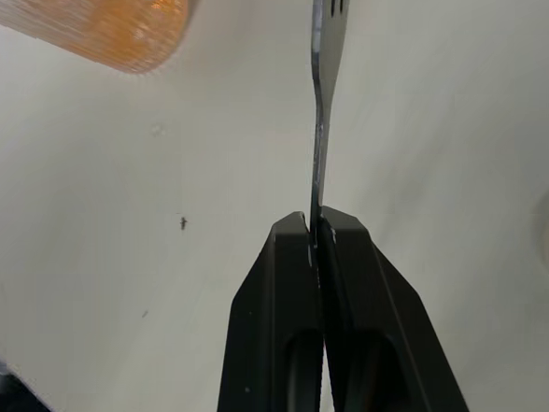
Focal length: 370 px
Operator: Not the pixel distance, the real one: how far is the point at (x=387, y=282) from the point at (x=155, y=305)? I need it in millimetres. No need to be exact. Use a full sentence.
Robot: The distance from the point at (x=387, y=282) to the point at (x=155, y=305) is 178 millimeters.
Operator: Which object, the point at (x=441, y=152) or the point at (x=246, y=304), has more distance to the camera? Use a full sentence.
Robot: Of the point at (x=441, y=152) and the point at (x=246, y=304), the more remote from the camera is the point at (x=441, y=152).
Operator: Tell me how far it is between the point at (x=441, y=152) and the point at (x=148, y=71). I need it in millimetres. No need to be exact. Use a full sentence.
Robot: The actual distance between the point at (x=441, y=152) and the point at (x=148, y=71) is close to 169 millimeters.
